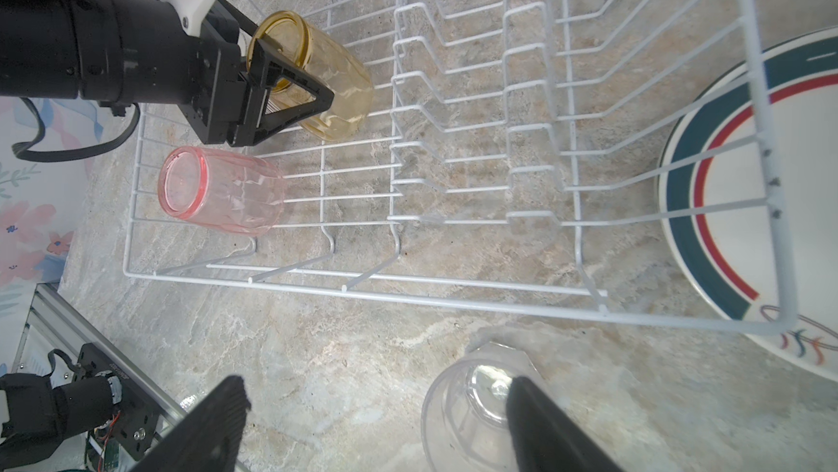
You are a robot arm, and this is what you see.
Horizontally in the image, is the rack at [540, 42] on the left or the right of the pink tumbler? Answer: right
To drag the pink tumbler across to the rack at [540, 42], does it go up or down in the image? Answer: up
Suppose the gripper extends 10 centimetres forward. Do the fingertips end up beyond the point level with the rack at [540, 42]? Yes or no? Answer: no
